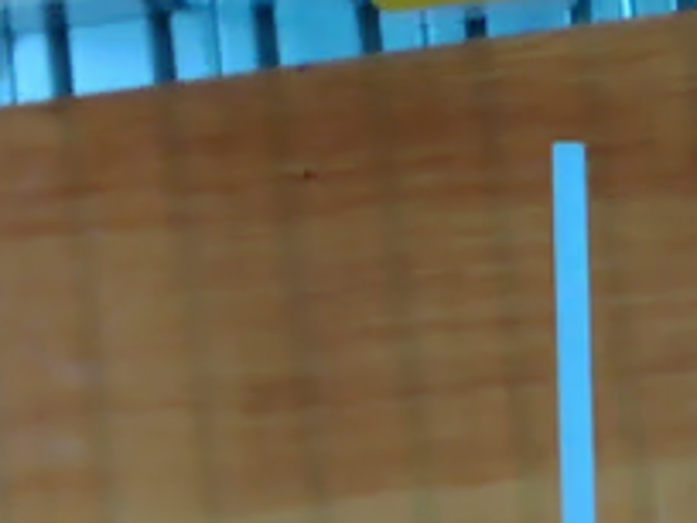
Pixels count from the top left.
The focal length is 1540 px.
Distance of pixel (145,350) from the lens (cm)?
60.5cm.
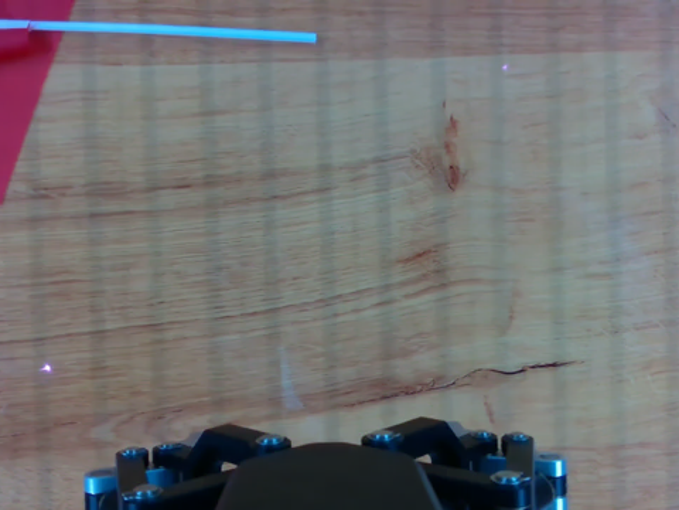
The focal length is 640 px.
Distance of pixel (553,237) from the lens (cm)?
44.7cm.
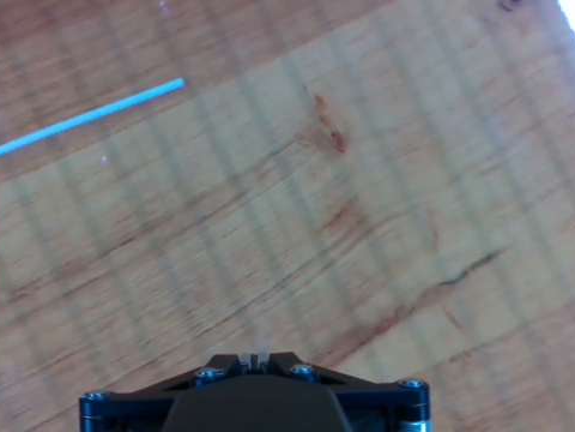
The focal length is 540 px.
Distance of pixel (540,318) from the lens (cm)?
43.9cm.
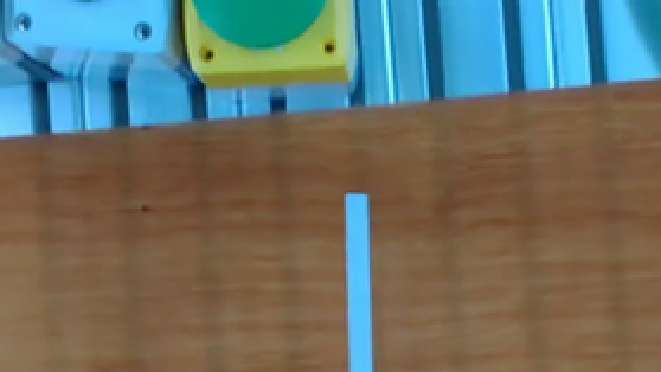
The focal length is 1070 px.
Distance of pixel (129,321) from the lens (cm)?
53.8cm.
